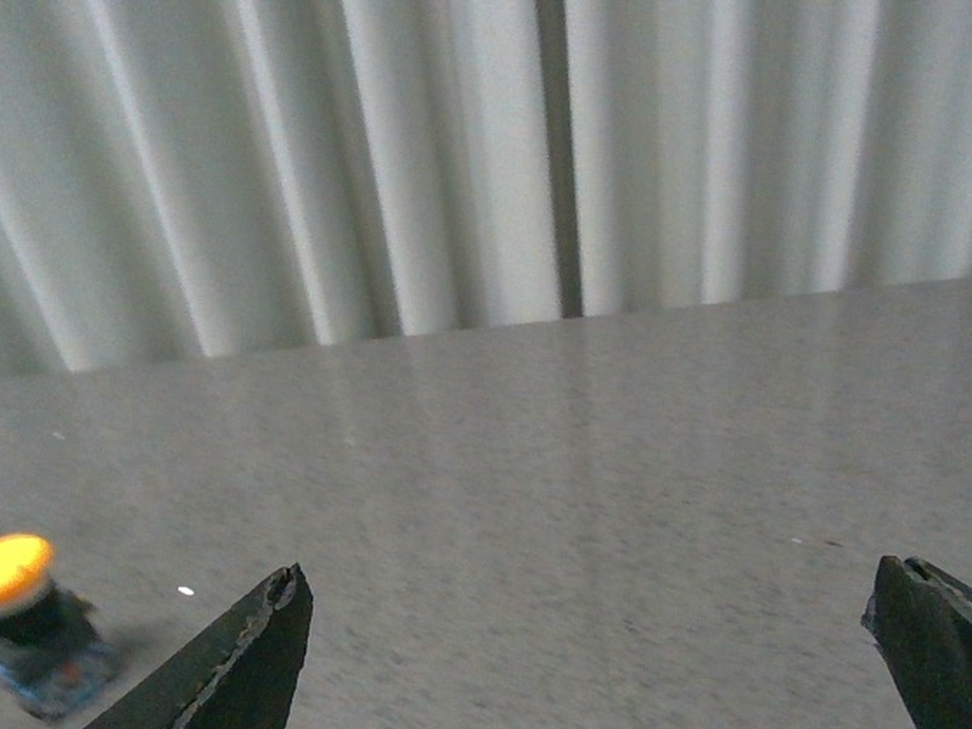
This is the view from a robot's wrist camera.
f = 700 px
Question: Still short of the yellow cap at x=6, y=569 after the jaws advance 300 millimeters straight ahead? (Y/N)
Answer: N

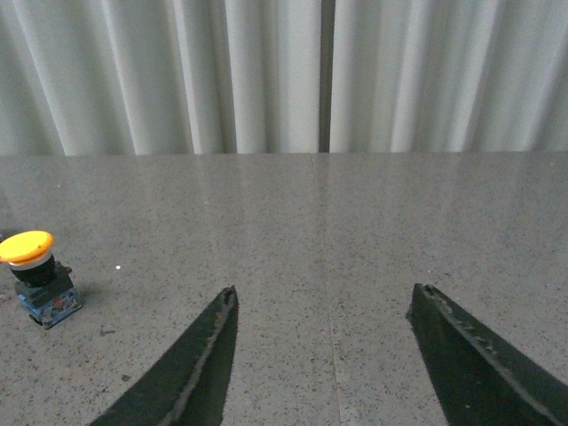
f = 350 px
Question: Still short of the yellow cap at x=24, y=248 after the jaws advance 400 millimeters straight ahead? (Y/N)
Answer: N

